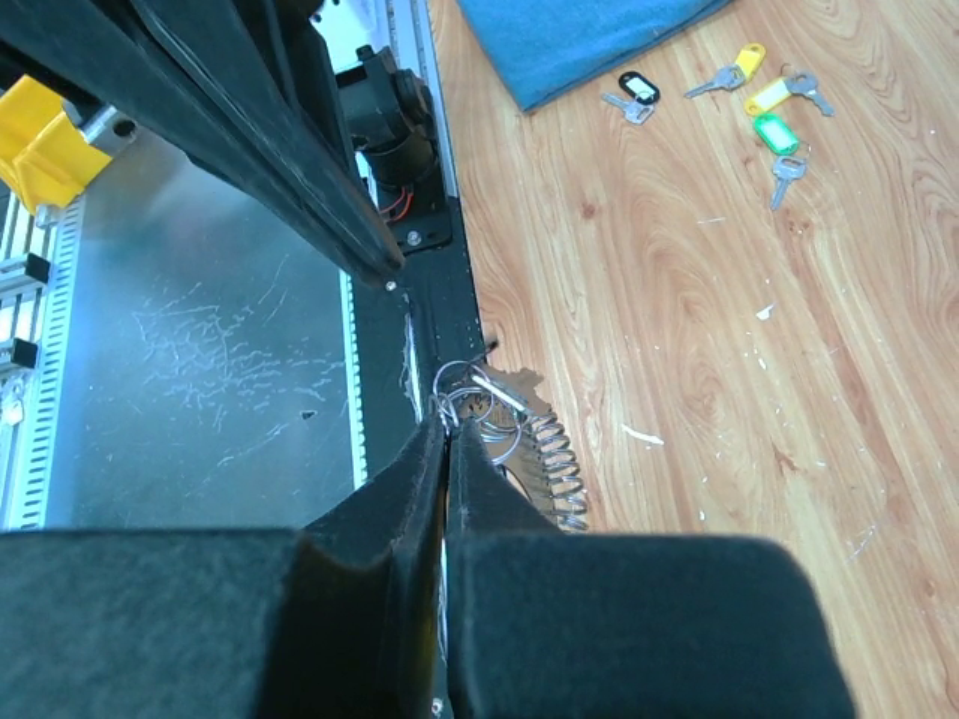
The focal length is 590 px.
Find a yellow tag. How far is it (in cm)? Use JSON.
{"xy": [773, 93], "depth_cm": 51.6}
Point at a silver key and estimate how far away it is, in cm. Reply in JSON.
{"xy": [730, 75], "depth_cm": 53.5}
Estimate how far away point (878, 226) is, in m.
0.457
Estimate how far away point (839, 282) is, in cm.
45.1
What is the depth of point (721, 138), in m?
0.519
